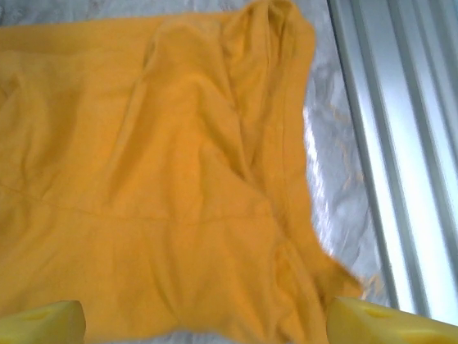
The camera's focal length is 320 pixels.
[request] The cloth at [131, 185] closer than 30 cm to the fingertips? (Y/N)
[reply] Y
